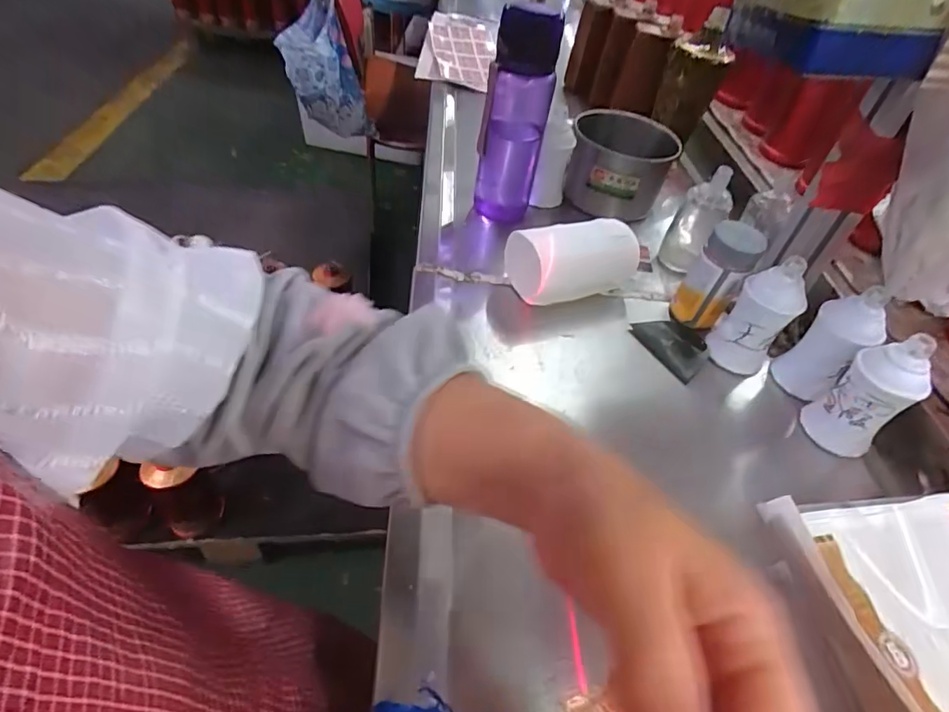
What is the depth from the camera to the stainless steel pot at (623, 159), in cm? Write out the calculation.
Edge pixels: (571, 156), (680, 156)
Actual size across the line of sight ≈ 14.7 cm
Apparent size = 680 - 571 = 109 px
Focal length ≈ 520 px
Distance from the camera = focal length × actual size / apparent size = 520 × 14.7 / 109 = 70.1 cm
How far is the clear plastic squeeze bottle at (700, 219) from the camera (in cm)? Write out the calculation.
Edge pixels: (728, 165), (672, 271)
Actual size across the line of sight ≈ 14.0 cm
Apparent size = √((728 - 672)² + (271 - 165)²) = 120 px
Distance from the camera = focal length × actual size / apparent size = 520 × 14.0 / 120 = 60.7 cm
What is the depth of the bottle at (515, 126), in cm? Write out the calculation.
Edge pixels: (535, 4), (497, 221)
Actual size across the line of sight ≈ 25.8 cm
Apparent size = √((535 - 497)² + (221 - 4)²) = 220 px
Distance from the camera = focal length × actual size / apparent size = 520 × 25.8 / 220 = 61.0 cm
